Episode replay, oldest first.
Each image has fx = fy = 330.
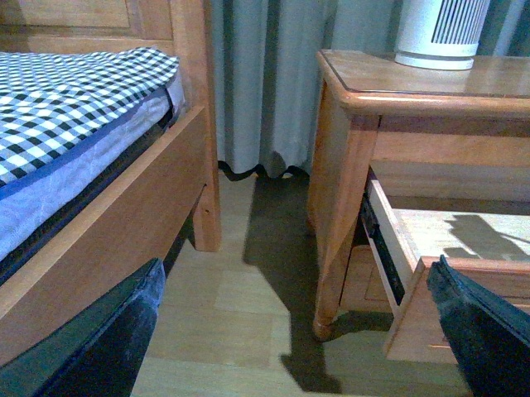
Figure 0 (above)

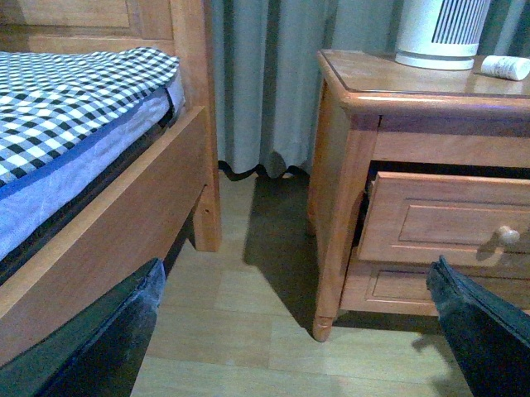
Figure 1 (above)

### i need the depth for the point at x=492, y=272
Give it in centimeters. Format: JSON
{"value_cm": 48.3}

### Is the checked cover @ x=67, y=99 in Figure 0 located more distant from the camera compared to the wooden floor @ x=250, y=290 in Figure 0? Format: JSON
{"value": false}

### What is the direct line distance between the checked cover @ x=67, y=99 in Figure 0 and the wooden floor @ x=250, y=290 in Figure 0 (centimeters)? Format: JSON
{"value_cm": 53.9}

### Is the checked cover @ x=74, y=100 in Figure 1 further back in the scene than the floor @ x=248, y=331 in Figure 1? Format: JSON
{"value": false}

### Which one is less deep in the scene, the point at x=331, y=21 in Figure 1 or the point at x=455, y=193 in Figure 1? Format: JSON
{"value": "point at x=455, y=193 in Figure 1"}

